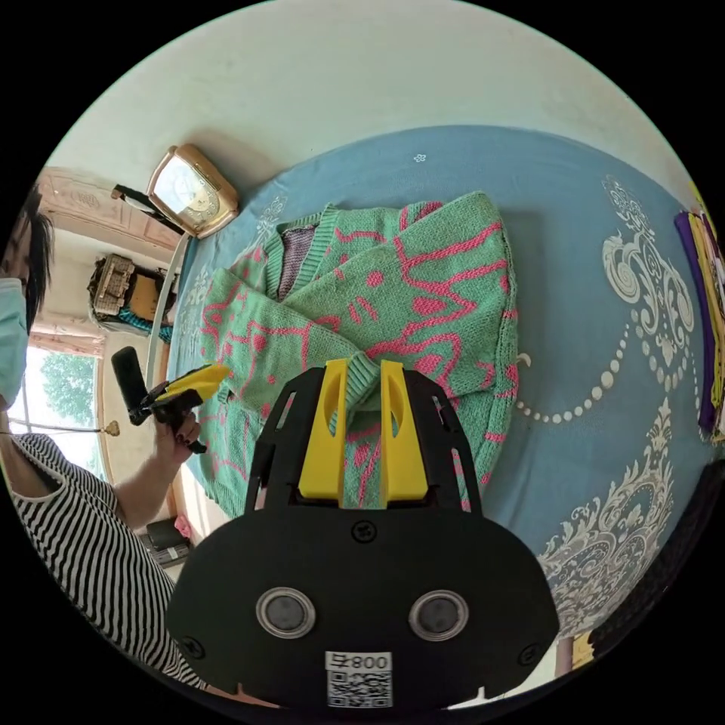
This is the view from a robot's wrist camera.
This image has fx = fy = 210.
Operator: Check whether the distance from the camera to the spot at <492, 221> is below 6 cm. Reply YES or NO.
Robot: NO
Operator: Length of the straight line joining the spot at <481, 358> and the spot at <527, 470> in centimeters? Leave out the unit.
Robot: 12.7
Operator: How far into the scene is the spot at <527, 470>, counting from the camera in centimeters? Leave out the unit.
Robot: 16.1
Operator: Which one is closer to the lens, the spot at <283, 217> or the spot at <500, 395>, in this image?
Robot: spot at <500, 395>
Operator: Depth reading at the spot at <381, 283> in centimeters? Leave out the unit.
Robot: 22.4
Operator: How far back is the spot at <300, 315> relative to the spot at <481, 358>, as seen by the camera in centimeters? Leave out the unit.
Robot: 7.6
